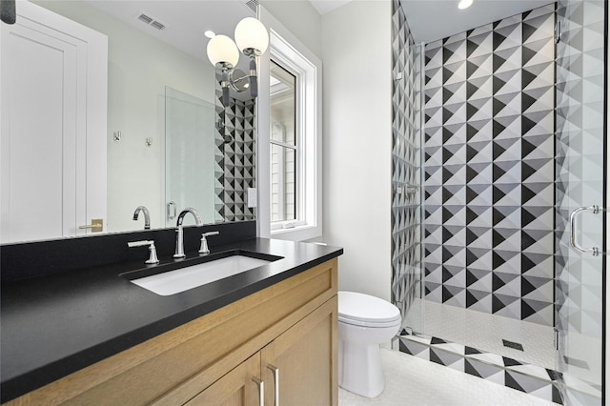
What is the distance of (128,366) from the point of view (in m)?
0.44

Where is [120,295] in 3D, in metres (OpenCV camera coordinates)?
(-0.42, 0.21, 0.61)

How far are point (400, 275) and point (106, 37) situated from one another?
2168 mm

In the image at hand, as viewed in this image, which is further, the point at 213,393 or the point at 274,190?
the point at 274,190

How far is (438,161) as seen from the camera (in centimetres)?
268

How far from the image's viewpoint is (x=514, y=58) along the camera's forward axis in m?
2.33

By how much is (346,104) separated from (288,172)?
70cm

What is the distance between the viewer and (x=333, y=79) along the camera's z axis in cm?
215

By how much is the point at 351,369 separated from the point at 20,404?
1.53m

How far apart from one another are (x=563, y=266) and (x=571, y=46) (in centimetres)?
122

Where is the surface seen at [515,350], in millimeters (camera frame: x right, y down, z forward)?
(1437, 1007, 1826)

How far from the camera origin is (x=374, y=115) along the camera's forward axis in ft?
6.40

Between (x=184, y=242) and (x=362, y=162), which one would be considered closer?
(x=184, y=242)

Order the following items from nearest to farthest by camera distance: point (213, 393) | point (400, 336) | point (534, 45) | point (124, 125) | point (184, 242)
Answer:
point (213, 393), point (124, 125), point (184, 242), point (400, 336), point (534, 45)

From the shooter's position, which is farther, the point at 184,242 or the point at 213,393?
the point at 184,242

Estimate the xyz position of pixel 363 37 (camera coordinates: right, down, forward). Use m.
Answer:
(0.44, -1.23, 1.99)

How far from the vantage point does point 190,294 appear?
1.95 feet

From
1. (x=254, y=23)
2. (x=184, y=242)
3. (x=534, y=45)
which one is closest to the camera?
(x=184, y=242)

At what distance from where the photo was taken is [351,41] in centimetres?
205

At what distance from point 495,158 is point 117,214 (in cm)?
284

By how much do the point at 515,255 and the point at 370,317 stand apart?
177 cm

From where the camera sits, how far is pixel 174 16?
1114mm

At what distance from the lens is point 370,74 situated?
196 cm
